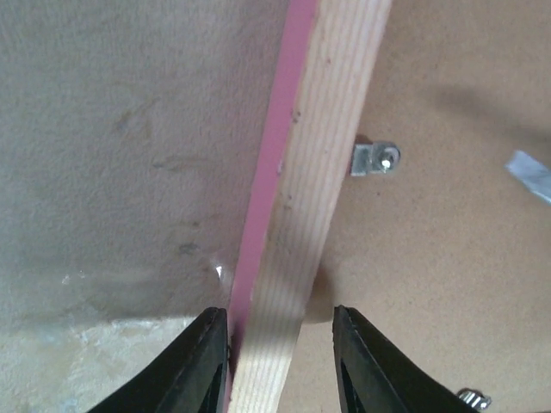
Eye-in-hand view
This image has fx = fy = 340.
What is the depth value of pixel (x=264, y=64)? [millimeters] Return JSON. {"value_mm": 80}
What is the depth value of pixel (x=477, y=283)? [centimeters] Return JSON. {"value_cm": 12.4}
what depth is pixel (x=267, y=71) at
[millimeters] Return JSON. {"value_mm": 81}
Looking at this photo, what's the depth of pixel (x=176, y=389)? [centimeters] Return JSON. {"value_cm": 5.7}
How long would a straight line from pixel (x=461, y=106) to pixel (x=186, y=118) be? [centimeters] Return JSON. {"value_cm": 7.4}
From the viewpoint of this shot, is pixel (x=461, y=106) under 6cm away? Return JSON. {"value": false}
